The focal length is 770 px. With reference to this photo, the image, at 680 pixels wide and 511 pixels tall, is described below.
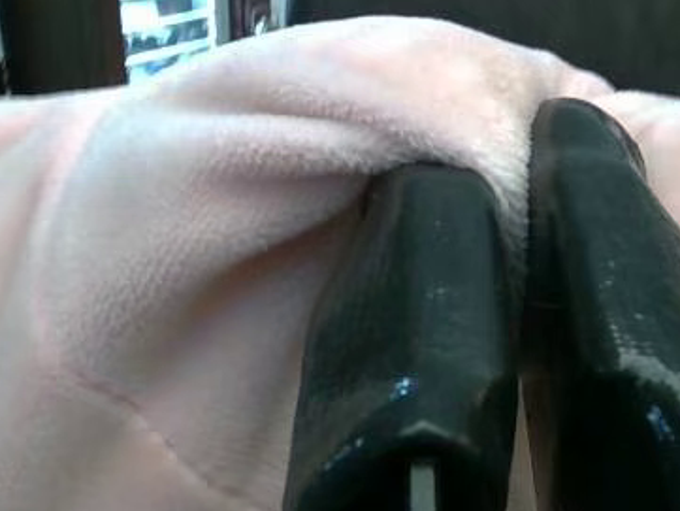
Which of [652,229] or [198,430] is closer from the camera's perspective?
[652,229]

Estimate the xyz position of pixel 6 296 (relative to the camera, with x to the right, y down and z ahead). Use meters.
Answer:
(-0.042, 0.005, 0.099)

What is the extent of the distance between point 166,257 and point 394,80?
0.030 meters

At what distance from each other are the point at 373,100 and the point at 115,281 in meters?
0.034

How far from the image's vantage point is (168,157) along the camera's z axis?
0.085 metres

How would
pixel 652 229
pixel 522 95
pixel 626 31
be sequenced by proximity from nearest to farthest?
pixel 652 229 → pixel 522 95 → pixel 626 31

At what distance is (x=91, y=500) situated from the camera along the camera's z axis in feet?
0.299

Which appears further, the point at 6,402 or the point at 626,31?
the point at 626,31

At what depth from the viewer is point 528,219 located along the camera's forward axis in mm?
76

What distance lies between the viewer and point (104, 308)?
0.085 m

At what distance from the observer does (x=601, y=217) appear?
0.215ft

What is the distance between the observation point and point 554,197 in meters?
0.070

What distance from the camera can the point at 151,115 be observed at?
0.301ft

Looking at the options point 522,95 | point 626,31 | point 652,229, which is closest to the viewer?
point 652,229

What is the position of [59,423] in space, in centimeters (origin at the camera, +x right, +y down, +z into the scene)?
(-3.1, 1.8, 9.0)

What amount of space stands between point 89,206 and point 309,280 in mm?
29

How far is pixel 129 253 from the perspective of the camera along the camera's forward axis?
84 millimetres

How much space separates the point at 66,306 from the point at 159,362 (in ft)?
0.041

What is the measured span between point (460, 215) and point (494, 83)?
0.89 inches

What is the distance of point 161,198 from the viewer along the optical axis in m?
0.083

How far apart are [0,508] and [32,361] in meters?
0.018

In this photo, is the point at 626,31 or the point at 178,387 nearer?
the point at 178,387

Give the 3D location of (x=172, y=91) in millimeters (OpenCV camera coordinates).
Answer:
(-20, -20, 93)
